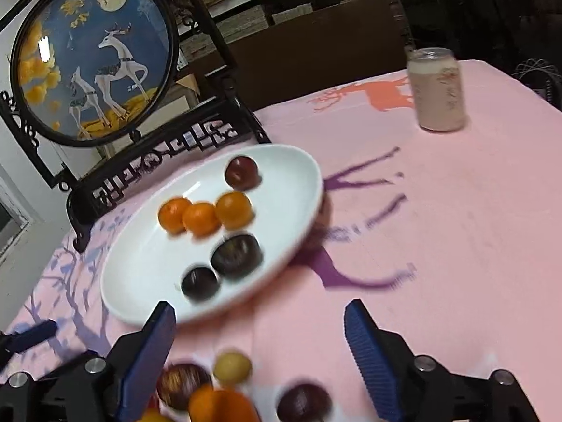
(1) I want to know how far the pink patterned cloth is from the camera. Roughly is fine.
Solution: 163 mm.
(2) 22 mm: is the dark cherry at pixel (243,175) wider than that?
Solution: Yes.
(3) If I drew a straight line from the dark cherry at pixel (243,175) to the black carved stand at pixel (221,121), how long would it be? Roughly is fine.
Solution: 191 mm.
(4) How much is the distance from the pink patterned cloth at pixel (500,241) to the orange at pixel (224,417)? Roughly is fine.
Solution: 214 mm.
